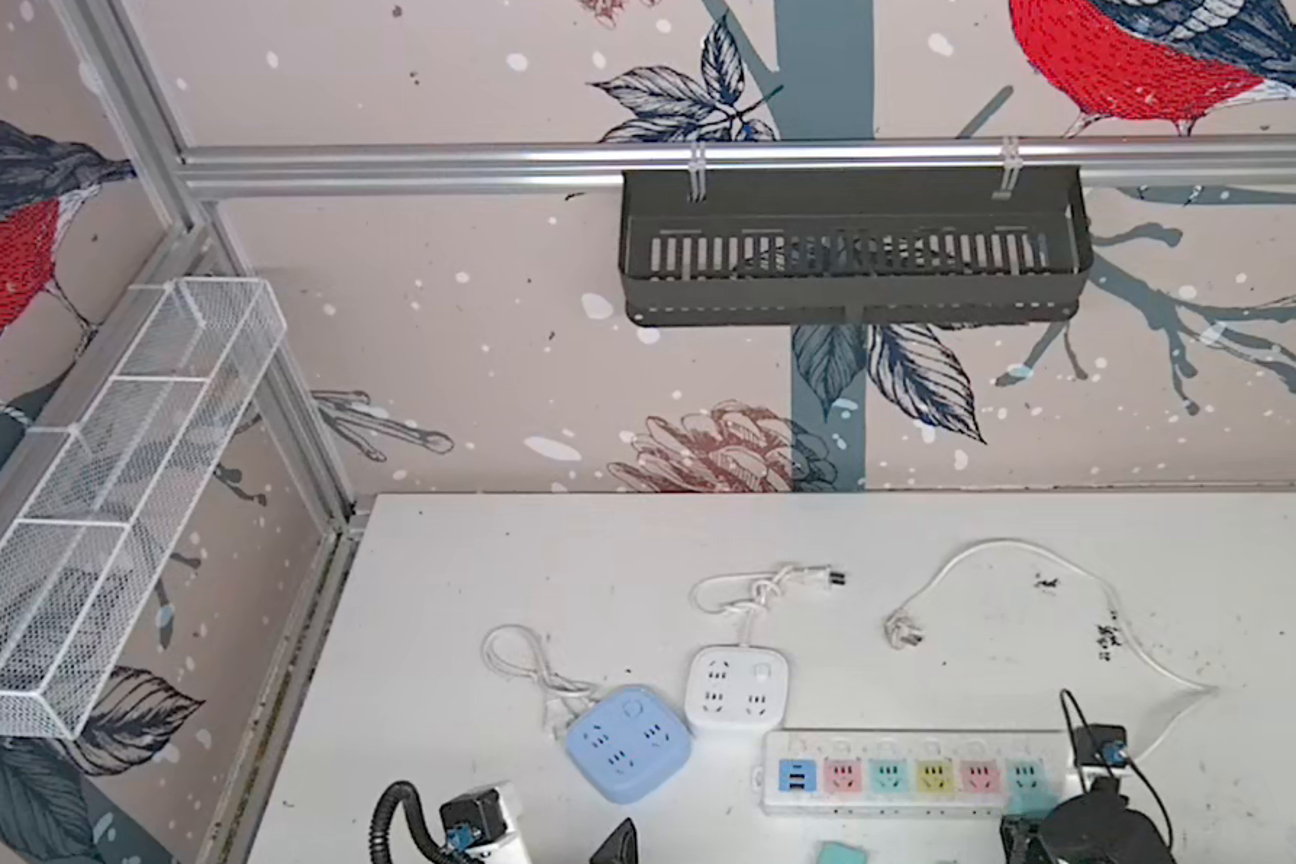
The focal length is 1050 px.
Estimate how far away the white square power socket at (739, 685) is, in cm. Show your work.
Opposite edges: (686, 685), (792, 685)
Real size ~ 10.4 cm
Size in pixels = 792 - 686 = 106 px
Distance = focal length * real size / size in pixels = 1050 * 10.4 / 106 = 103.0 cm
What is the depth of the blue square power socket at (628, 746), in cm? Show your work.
Opposite edges: (589, 785), (668, 706)
Real size ~ 10.4 cm
Size in pixels = sqrt((668 - 589)**2 + (785 - 706)**2) = 112 px
Distance = focal length * real size / size in pixels = 1050 * 10.4 / 112 = 97.5 cm
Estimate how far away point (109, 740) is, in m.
0.884
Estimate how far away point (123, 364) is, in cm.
84.3
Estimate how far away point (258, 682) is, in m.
1.136
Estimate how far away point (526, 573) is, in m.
1.169
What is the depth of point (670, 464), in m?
1.245
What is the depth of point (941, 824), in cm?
96.1
